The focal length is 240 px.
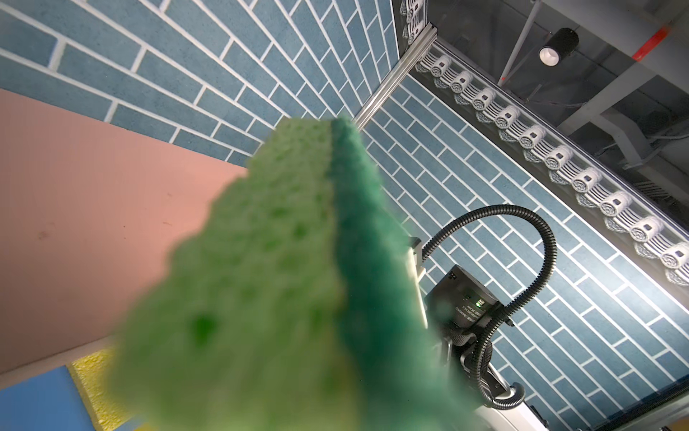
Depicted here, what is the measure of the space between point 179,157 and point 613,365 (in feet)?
3.258

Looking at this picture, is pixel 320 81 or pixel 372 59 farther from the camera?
pixel 372 59

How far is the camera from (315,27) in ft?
1.512

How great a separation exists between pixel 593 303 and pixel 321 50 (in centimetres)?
85.8

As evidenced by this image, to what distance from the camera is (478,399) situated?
0.880ft

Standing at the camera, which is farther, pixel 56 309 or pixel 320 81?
pixel 320 81

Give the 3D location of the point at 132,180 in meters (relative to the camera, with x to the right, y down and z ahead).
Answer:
(-0.171, -0.044, 0.204)

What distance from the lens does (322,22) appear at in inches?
18.21

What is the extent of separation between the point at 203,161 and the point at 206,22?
19.3cm

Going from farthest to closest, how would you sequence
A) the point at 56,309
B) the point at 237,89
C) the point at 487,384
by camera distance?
1. the point at 237,89
2. the point at 487,384
3. the point at 56,309

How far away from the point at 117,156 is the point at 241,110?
0.318 meters

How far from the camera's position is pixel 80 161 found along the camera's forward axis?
0.179 m

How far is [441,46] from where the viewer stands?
2.360 ft

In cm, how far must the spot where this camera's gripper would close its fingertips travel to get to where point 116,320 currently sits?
11.8

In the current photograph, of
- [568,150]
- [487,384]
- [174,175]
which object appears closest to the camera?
[174,175]

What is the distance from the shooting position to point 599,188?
59.0 centimetres

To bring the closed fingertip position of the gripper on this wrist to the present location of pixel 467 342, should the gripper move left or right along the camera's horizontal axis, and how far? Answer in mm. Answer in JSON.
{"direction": "right", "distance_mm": 146}

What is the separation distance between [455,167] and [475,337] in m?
0.571

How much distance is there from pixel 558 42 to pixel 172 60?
8.414 ft

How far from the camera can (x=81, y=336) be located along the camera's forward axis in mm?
112

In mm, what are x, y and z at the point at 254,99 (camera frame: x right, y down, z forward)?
(-161, -254, 484)

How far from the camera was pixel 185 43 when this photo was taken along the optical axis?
0.341 m

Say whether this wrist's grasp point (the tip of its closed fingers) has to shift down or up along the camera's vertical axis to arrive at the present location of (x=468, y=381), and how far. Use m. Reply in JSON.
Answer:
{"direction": "down", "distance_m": 0.103}

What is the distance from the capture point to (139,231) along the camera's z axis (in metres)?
0.174

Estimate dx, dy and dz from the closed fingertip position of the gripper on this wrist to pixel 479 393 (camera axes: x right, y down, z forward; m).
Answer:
(0.163, 0.113, 0.174)

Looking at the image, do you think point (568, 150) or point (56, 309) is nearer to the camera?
point (56, 309)

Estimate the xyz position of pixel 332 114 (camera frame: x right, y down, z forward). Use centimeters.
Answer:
(-0.8, -32.9, 70.6)
